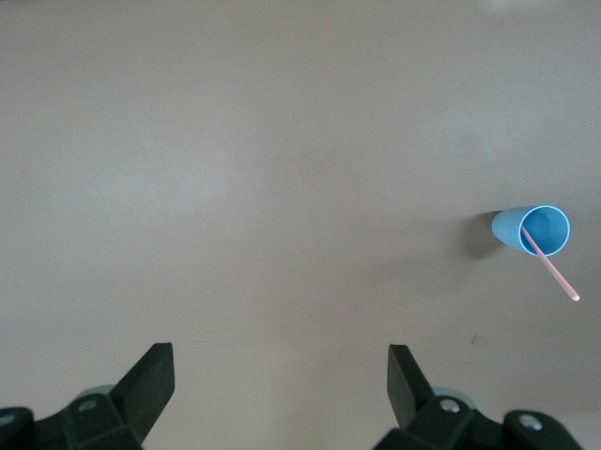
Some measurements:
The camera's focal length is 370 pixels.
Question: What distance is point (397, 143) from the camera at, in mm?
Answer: 624

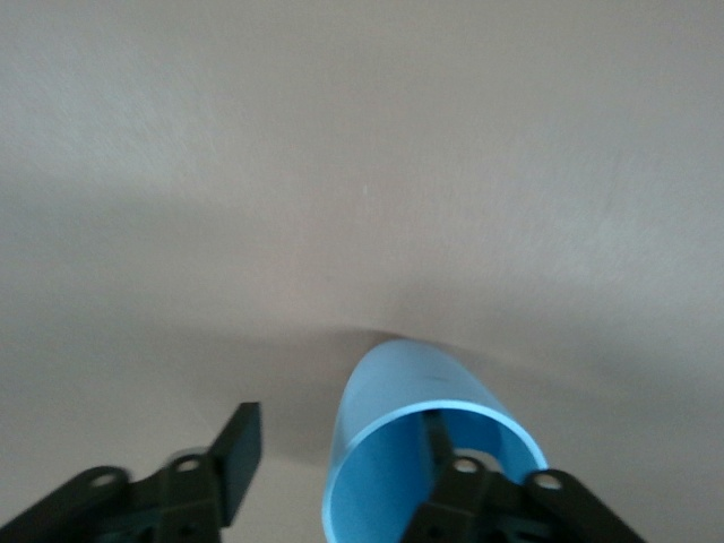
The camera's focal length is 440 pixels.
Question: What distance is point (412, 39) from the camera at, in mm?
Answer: 212

